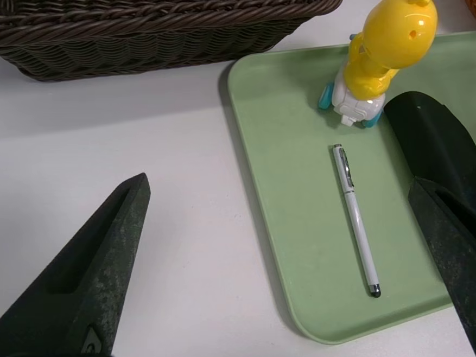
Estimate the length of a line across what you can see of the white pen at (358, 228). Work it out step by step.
Real size ≈ 13.8 cm
Endpoints: (336, 144), (376, 297)
Size in pixels = √((376 − 336)² + (297 − 144)²) = 158 px
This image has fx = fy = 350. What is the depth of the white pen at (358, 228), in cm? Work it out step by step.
Distance = focal length × real size ÷ size in pixels = 350 × 13.8 ÷ 158 = 30.6 cm
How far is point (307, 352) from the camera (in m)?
0.274
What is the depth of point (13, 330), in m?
0.064
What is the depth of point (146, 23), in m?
0.224
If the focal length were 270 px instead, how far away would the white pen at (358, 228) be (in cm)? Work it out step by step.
Distance = focal length × real size ÷ size in pixels = 270 × 13.8 ÷ 158 = 23.6 cm
